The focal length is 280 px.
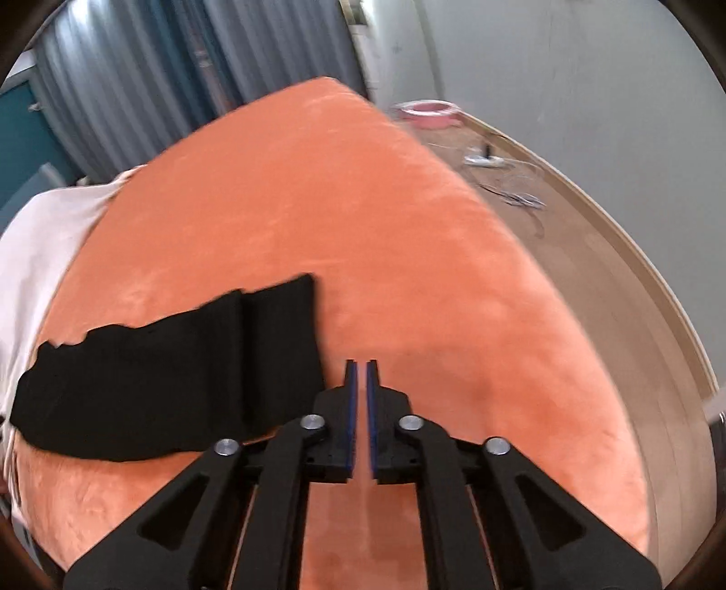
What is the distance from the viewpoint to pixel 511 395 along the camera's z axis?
13.2 centimetres

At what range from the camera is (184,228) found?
0.333 m

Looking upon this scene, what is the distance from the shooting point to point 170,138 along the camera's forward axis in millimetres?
1395

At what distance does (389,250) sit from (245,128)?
2.156 ft

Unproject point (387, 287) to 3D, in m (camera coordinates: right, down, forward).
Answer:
(0.017, -0.008, 0.192)

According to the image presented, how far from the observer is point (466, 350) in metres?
0.155

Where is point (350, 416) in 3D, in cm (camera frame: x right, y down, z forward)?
(-0.4, 3.7, 8.5)

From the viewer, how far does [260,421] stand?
0.153 meters

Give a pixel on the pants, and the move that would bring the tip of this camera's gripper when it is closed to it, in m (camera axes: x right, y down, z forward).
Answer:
(173, 368), offset (-0.158, 0.020, 0.061)

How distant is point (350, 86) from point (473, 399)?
6.214 ft

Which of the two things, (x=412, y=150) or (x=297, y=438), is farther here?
(x=412, y=150)

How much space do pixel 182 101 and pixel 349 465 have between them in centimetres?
213.1

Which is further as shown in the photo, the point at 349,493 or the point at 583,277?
the point at 583,277

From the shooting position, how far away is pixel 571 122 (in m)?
0.630

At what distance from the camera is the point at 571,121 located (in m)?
0.627

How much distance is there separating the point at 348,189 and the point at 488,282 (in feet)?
0.559

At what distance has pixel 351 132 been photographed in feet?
1.209
